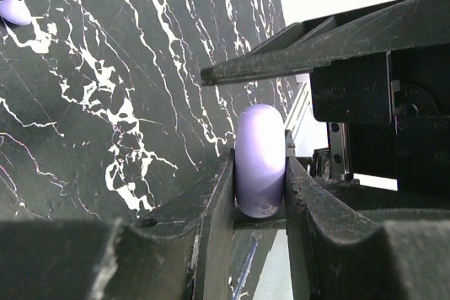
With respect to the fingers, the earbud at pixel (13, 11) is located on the left.
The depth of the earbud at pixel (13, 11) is 182 millimeters.
